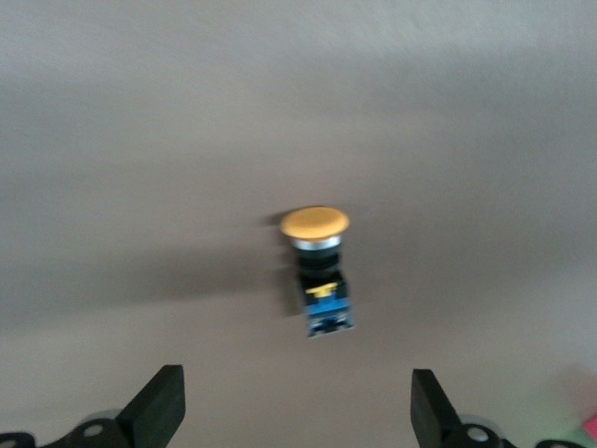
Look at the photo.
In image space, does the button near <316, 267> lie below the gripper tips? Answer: No.
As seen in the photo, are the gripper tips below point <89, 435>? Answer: No.
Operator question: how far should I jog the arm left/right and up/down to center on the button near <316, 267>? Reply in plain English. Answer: Correction is 0.007 m right and 0.041 m up.
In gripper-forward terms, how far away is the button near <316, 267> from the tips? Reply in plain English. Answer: I'd say 0.075 m.
